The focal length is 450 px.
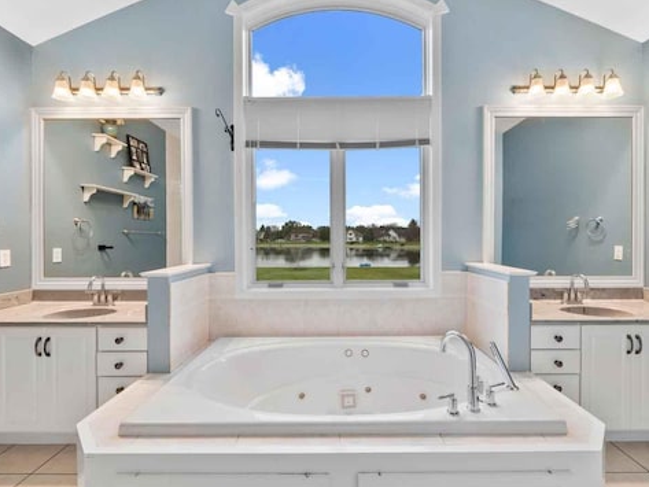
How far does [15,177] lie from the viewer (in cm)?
299

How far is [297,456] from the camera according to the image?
4.84ft

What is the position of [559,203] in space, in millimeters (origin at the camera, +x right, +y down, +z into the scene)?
(1651, -279, 3097)

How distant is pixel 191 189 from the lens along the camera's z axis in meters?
3.02

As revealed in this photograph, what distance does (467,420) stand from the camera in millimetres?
1592

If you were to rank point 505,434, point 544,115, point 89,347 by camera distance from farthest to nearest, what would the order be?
point 544,115, point 89,347, point 505,434

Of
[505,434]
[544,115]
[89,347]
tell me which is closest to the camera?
[505,434]

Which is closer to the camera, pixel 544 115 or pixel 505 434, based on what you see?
pixel 505 434

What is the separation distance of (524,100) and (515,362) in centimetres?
177

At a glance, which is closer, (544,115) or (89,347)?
(89,347)

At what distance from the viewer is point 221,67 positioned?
3011 millimetres

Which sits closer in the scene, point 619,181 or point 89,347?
point 89,347

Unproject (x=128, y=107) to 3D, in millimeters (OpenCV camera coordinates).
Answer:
(-1320, -915, 3054)

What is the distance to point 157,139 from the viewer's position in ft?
10.1

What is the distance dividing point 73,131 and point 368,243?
2186 mm

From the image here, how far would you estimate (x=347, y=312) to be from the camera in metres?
2.97

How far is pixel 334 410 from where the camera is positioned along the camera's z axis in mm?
2581

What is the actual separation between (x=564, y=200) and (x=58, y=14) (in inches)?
141

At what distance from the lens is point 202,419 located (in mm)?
1637

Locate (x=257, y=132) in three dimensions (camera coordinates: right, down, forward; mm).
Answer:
(-443, -736, 2979)

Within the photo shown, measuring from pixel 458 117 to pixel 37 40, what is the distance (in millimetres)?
2868

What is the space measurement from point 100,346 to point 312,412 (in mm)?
1259

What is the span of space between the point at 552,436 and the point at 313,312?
168cm
